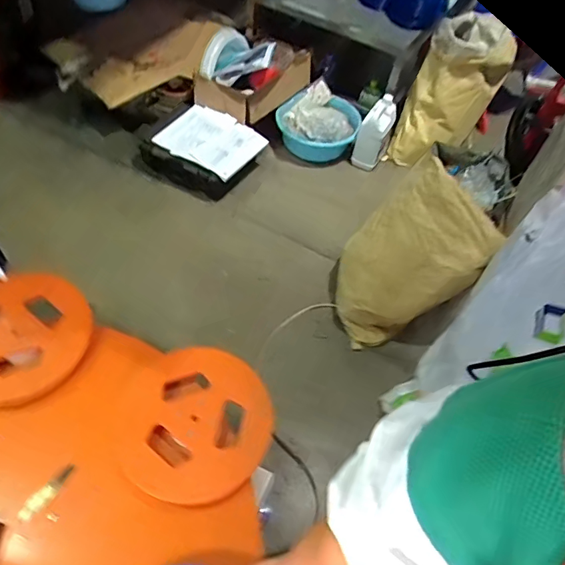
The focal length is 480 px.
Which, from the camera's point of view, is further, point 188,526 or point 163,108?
point 163,108

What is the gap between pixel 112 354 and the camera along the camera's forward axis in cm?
89.6

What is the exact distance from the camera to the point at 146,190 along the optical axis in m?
1.958

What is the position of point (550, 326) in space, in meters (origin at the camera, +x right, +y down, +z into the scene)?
(0.525, 0.085, 0.931)

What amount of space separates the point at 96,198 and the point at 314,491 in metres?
1.511

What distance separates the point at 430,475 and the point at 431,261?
0.977 meters

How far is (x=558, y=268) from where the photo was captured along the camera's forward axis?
1003mm

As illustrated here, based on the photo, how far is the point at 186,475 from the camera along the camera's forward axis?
796 millimetres

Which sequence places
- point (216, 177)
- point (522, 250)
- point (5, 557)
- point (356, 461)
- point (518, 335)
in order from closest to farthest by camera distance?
point (356, 461)
point (5, 557)
point (522, 250)
point (518, 335)
point (216, 177)

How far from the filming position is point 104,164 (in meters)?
1.955

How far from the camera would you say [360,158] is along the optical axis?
82.12 inches

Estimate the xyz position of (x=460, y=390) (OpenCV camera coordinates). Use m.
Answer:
(0.128, 0.077, 0.341)

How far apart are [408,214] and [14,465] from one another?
3.248 feet

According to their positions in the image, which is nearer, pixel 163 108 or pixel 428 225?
pixel 428 225

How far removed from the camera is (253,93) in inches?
75.32

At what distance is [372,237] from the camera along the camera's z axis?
1366mm

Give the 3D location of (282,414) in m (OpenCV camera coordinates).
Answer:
(-0.001, 0.390, 1.410)

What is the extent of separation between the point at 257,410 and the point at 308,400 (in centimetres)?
60.8

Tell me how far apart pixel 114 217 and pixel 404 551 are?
201.6 cm

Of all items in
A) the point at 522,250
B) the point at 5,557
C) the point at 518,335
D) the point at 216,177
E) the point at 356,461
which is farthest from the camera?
the point at 216,177

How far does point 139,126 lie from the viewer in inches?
75.95

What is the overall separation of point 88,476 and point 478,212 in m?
1.003

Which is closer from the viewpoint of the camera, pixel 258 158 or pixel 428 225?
pixel 428 225
